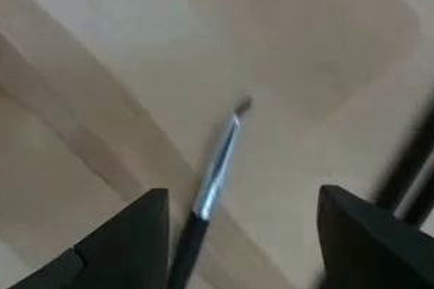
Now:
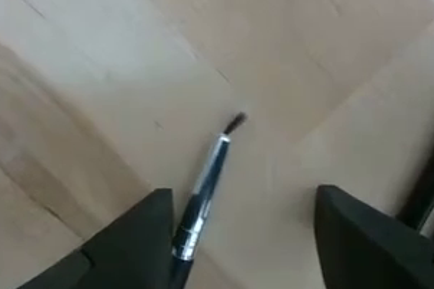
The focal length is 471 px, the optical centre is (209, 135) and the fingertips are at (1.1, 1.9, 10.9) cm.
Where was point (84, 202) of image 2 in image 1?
[131, 169]
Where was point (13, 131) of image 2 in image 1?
[74, 111]
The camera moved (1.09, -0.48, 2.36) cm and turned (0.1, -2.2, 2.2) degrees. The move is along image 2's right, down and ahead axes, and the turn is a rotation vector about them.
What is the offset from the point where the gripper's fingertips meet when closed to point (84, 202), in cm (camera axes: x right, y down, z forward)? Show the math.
Same point in image 1: (131, 169)
Lens distortion: small
Corrected for the turn = (131, 169) rotated by (-0.1, 2.2, -2.2) degrees = (151, 172)
Shift in x = 151 − 84 = 67 px
Pixels from centre = 151 − 209 = -58 px
Depth = (focal length × move right − pixels from centre × move ahead) ÷ shift = (471 × 1.09 − (-58) × 2.36) ÷ 67 = (513.39 − (-136.88)) ÷ 67 = 650.27 ÷ 67 = 9.7 cm
Right of the camera = (x − centre x) × depth ÷ focal length = (84 − 209) × 9.7 ÷ 471 = -2.6 cm
Down from the camera = (y − centre y) × depth ÷ focal length = (202 − 135) × 9.7 ÷ 471 = 1.4 cm
Offset = (right, down, depth) − fingertips = (-2.6, 1.4, 9.7) − (1.1, 1.9, 10.9) = (-3.7, -0.5, -1.2) cm
Between the fingers? maybe
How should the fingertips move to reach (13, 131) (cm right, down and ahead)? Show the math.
Same point in image 1: (74, 111)
Lens distortion: small
Corrected for the turn = (74, 111) rotated by (-0.1, 2.2, -2.2) degrees = (93, 117)
Shift in x = 93 − 13 = 80 px
Pixels from centre = 93 − 209 = -116 px
Depth = (focal length × move right − pixels from centre × move ahead) ÷ shift = (471 × 1.09 − (-116) × 2.36) ÷ 80 = (513.39 − (-273.76)) ÷ 80 = 787.15 ÷ 80 = 9.8 cm
Right of the camera = (x − centre x) × depth ÷ focal length = (13 − 209) × 9.8 ÷ 471 = -4.1 cm
Down from the camera = (y − centre y) × depth ÷ focal length = (131 − 135) × 9.8 ÷ 471 = -0.1 cm
Offset = (right, down, depth) − fingertips = (-4.1, -0.1, 9.8) − (1.1, 1.9, 10.9) = (-5.2, -2.0, -1.1) cm
Between the fingers? no
